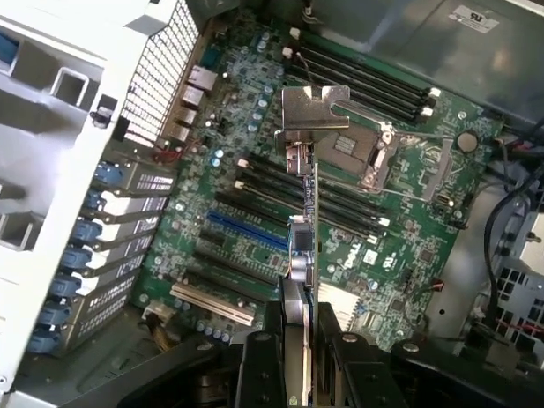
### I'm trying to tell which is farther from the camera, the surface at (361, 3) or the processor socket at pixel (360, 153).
the processor socket at pixel (360, 153)

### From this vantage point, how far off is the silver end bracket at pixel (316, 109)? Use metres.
0.127 m

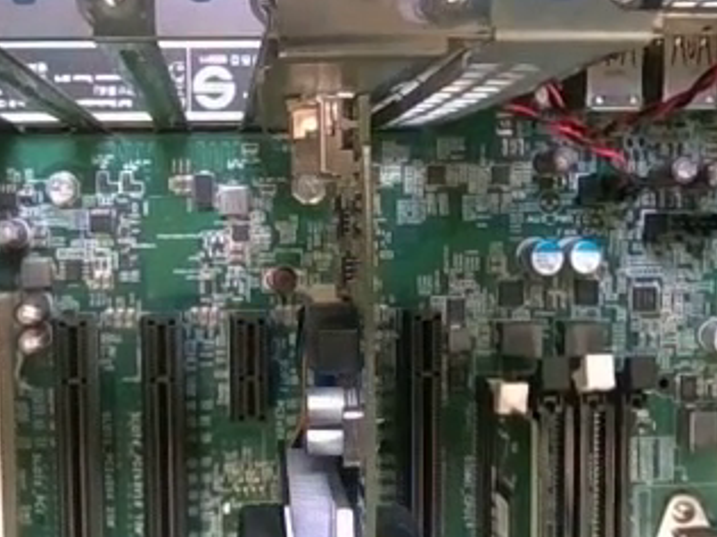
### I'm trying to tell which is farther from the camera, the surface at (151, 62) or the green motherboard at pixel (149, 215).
the green motherboard at pixel (149, 215)

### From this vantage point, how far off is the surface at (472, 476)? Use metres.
0.224 m

